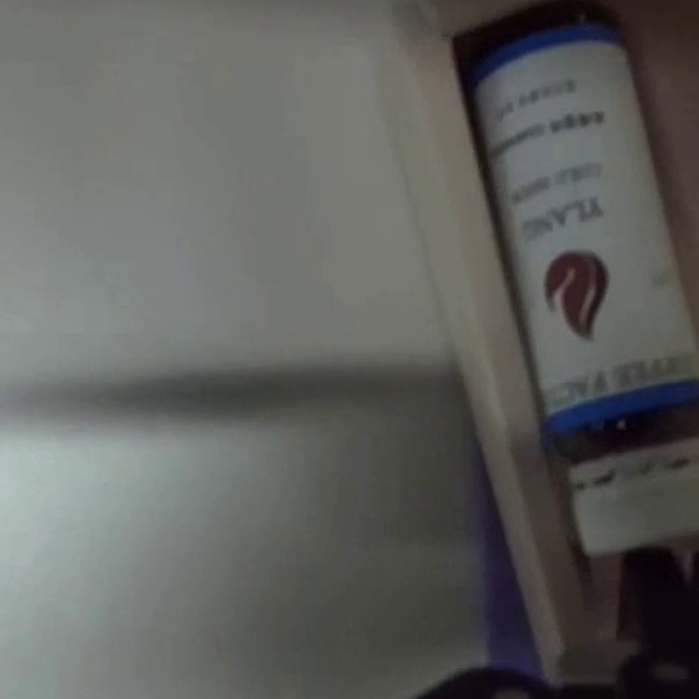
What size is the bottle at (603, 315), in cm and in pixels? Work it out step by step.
True span ≈ 8.2 cm
Endpoints: (535, 10), (655, 542)
Span in the image = √((655 - 535)² + (542 - 10)²) = 545 px
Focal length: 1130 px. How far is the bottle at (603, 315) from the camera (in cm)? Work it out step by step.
Depth = focal length × true span / span in the image = 1130 × 8.2 / 545 = 17.0 cm
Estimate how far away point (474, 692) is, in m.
0.120
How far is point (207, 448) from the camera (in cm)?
19.2
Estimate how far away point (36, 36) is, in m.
0.172
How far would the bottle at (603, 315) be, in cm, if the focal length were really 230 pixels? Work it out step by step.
Depth = focal length × true span / span in the image = 230 × 8.2 / 545 = 3.5 cm
